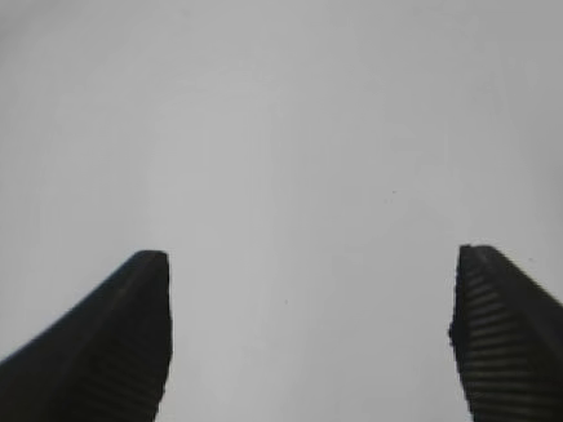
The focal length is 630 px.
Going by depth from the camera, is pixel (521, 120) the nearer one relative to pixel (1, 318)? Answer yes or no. no
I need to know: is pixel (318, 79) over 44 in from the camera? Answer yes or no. no
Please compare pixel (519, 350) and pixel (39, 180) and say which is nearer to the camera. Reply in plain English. Between pixel (519, 350) and pixel (39, 180), the one that comes first in depth is pixel (519, 350).
